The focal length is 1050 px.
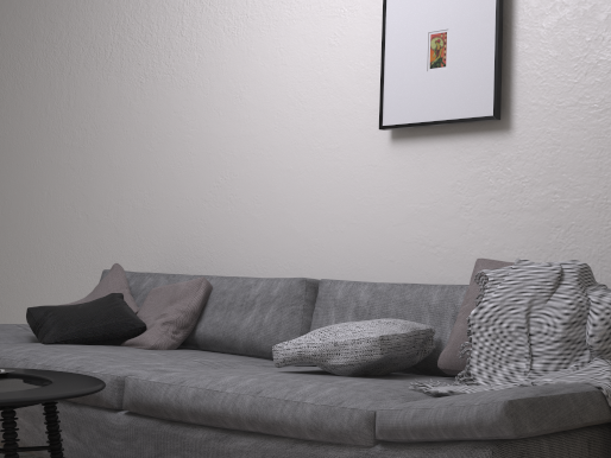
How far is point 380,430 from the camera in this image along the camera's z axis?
2.61 m

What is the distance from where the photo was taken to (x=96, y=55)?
5797 millimetres

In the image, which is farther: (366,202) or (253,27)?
(253,27)

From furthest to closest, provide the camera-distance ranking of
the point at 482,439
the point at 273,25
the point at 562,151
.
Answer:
1. the point at 273,25
2. the point at 562,151
3. the point at 482,439

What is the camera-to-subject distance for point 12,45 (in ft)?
21.2

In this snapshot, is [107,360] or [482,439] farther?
[107,360]

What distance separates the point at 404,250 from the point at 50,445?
1593mm

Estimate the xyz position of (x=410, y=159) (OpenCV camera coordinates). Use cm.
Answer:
(42, -27, 413)

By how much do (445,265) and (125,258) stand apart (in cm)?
209

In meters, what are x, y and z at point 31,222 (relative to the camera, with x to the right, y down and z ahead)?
(-1.55, -0.04, 6.18)

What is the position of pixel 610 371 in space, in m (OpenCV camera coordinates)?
(0.81, 0.38, 2.76)

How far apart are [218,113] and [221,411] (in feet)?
7.36

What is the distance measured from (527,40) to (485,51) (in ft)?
0.52

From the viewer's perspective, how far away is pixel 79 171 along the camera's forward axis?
5857mm

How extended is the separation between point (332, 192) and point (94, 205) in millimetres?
1782

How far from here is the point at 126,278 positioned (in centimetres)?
481

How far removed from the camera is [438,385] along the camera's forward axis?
2981 millimetres

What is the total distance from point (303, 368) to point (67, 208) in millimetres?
2702

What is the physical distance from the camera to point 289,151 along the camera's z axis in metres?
4.64

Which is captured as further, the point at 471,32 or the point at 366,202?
the point at 366,202

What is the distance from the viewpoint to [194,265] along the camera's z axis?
508 cm

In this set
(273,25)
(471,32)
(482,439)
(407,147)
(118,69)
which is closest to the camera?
(482,439)

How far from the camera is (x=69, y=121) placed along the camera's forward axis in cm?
596
